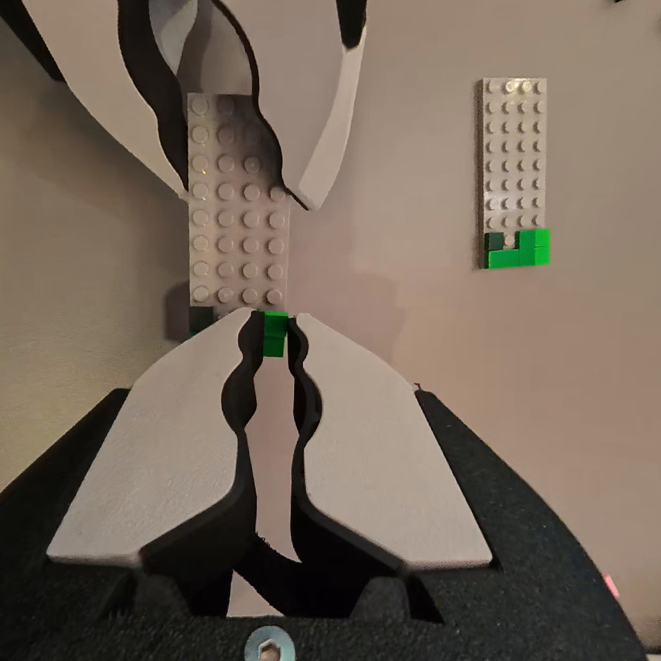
Query: distance from camera to the spot at <222, 127>? [millimeters] Just the number.
Result: 133
Query: distance from camera to the spot at <536, 140>? [millimeters] Just the number.
Result: 216
Query: distance from camera to the spot at <656, 219>? [millimeters] Just the number.
Result: 247
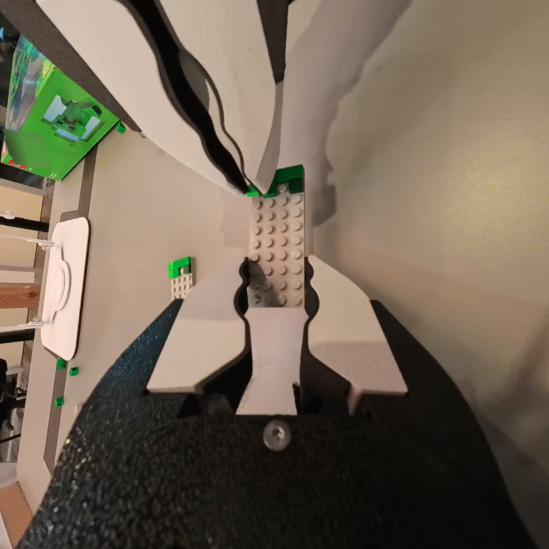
Query: distance from camera to the spot at <281, 41>? [millimeters] Just the number.
Result: 73
Query: distance from camera to the spot at <414, 317>? [millimeters] Just the number.
Result: 123
Query: distance from camera to the spot at <124, 357>? [millimeters] Just the number.
Result: 70
